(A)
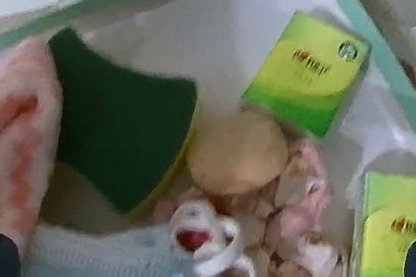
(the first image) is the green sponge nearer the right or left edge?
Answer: Left
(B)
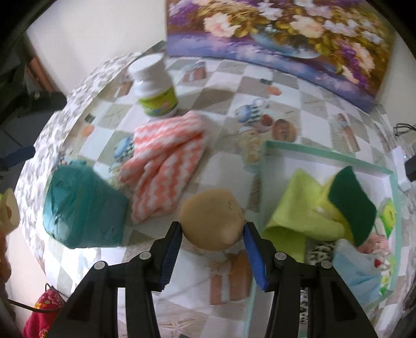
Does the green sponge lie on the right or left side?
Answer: Right
